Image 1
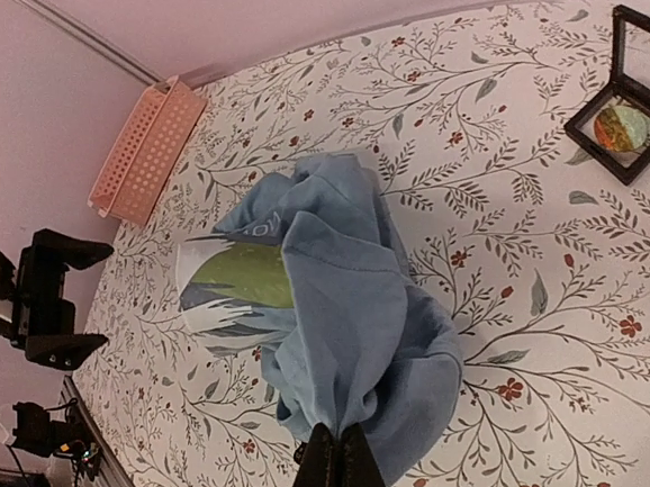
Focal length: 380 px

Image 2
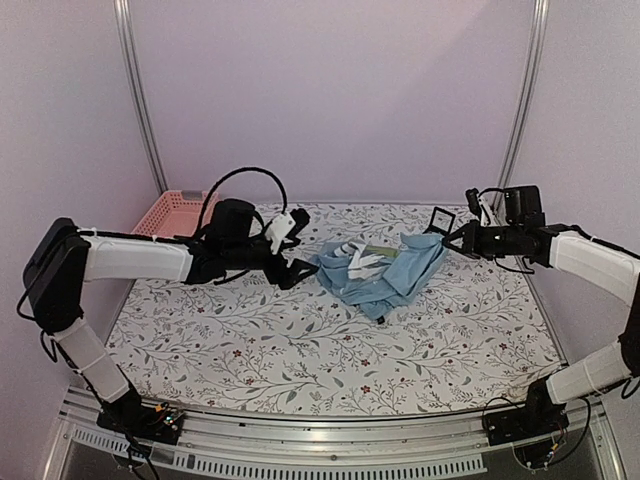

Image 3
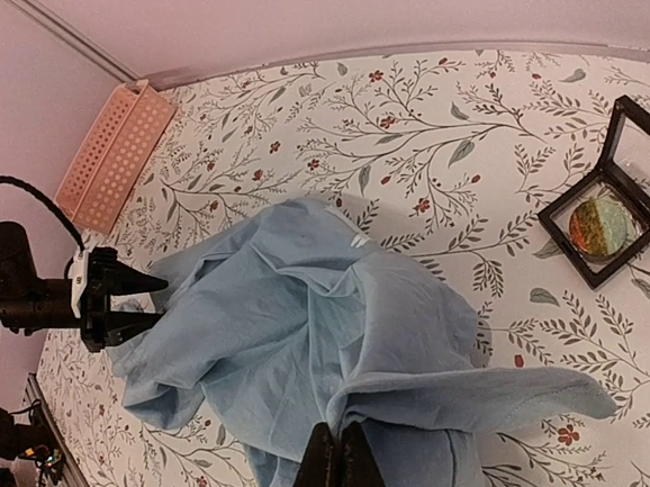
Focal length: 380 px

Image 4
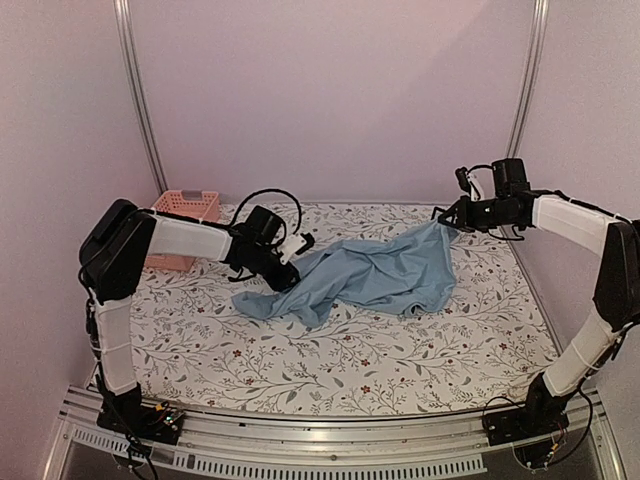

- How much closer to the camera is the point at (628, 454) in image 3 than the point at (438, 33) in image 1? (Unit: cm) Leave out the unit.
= 21.6
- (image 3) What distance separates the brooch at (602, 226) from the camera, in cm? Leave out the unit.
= 21.5
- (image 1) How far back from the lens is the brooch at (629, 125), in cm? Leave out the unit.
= 20.8
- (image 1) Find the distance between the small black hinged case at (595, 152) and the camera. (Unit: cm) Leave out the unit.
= 22.7
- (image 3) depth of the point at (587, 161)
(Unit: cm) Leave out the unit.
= 24.8
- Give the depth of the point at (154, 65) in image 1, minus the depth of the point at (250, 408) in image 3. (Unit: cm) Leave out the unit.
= 45.9
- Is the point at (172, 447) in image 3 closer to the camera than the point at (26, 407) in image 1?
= yep
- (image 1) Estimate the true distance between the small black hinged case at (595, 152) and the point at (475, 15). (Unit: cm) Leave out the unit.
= 23.2
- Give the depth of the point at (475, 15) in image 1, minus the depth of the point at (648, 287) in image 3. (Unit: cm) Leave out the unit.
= 16.1
